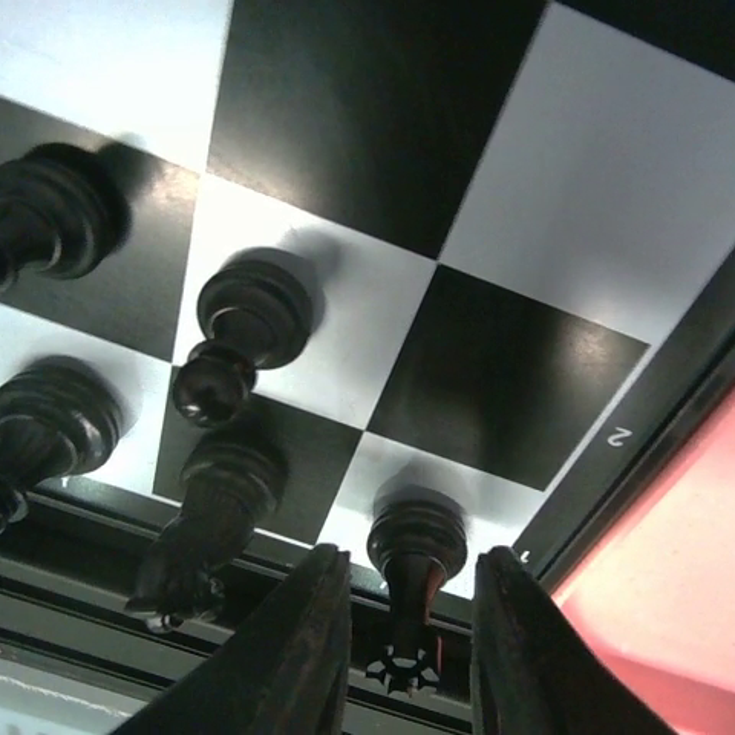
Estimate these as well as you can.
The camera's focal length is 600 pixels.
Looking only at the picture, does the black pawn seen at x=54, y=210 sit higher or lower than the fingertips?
Higher
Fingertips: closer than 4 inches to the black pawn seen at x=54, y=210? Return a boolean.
True
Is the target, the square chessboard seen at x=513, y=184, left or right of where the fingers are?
Right
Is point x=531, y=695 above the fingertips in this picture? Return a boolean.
False
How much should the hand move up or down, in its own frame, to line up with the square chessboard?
Up 2.4 inches
